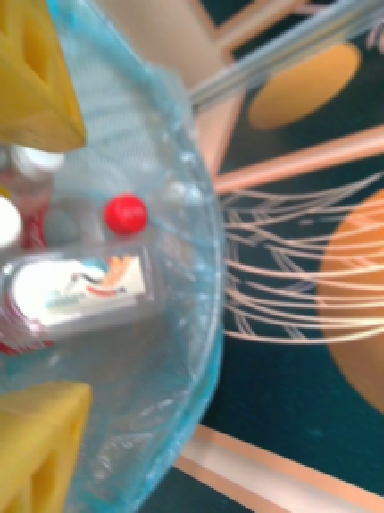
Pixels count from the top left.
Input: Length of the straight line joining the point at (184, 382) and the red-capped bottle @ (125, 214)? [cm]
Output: Around 12.2 cm.
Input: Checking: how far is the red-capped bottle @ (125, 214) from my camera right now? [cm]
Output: The red-capped bottle @ (125, 214) sits about 22.8 cm away.
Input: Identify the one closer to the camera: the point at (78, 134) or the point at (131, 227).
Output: The point at (78, 134) is nearer the lens.
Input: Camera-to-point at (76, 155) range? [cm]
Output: 24.8 cm or so.
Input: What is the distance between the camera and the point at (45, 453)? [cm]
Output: Approximately 6.3 cm.
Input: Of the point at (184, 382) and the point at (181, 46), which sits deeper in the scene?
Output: That's the point at (181, 46).
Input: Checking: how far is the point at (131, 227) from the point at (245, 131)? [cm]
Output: The distance is about 38.1 cm.
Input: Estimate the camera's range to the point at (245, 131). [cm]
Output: Estimated at 53.1 cm.
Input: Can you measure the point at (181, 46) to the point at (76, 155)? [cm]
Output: About 48.4 cm, straight-line.
